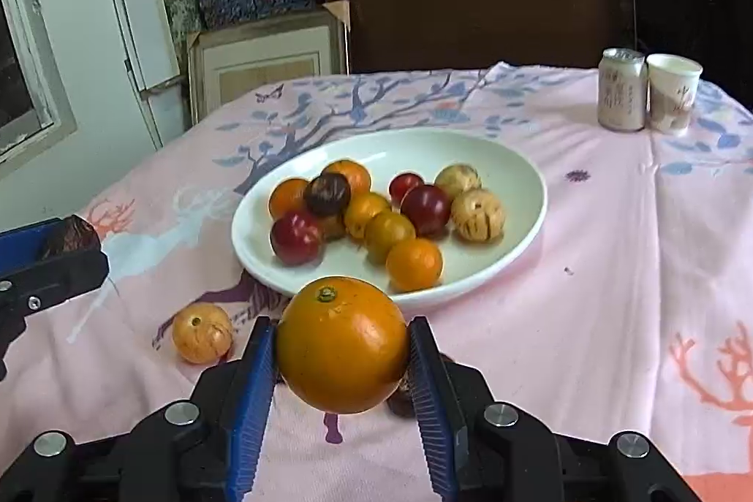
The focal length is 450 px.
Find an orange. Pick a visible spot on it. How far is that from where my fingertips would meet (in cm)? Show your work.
Where the fingertips would meet: at (347, 340), depth ≈ 12.9 cm
Orange: at (342, 349), depth ≈ 10.3 cm
Forward = object depth - fingertip depth = 10.3 - 12.9 = -2.6 cm
Right of the fingertips ≈ -0.1 cm
Down from the fingertips ≈ -0.5 cm
Total distance = √(forward² + right² + down²) = √((-2.6)² + (-0.1)² + (-0.5)²) = 2.6 cm
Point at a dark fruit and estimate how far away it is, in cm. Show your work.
Location: (428, 207)
Opposite edges: (413, 189), (443, 229)
Size in the image = √((443 - 413)² + (229 - 189)²) = 50 px
Actual size ≈ 3.7 cm
Depth = focal length × actual size / size in the image = 450 × 3.7 / 50 = 33.3 cm
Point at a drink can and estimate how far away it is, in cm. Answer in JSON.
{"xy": [623, 66], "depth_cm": 42.3}
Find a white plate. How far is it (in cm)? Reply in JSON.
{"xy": [419, 151], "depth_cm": 45.0}
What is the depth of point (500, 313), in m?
0.274
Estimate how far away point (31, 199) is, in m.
1.141
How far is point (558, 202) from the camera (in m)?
0.365
